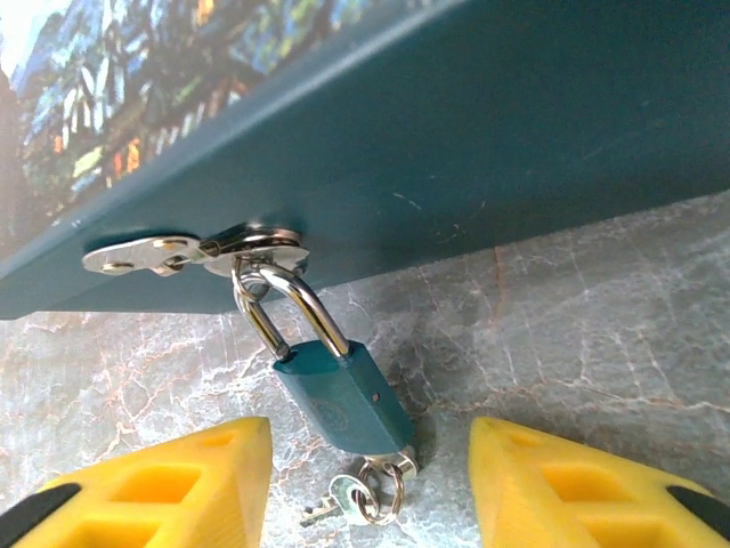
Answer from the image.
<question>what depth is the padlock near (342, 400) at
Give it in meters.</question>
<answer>0.09</answer>
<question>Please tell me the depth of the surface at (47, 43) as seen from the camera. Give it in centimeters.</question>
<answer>7</answer>
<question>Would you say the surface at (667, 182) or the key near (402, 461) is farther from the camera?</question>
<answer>key near (402, 461)</answer>
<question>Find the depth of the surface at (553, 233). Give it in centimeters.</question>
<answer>9</answer>
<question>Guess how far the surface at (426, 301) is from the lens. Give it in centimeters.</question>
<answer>11</answer>
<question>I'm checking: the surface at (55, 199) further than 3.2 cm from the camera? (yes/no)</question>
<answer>yes</answer>
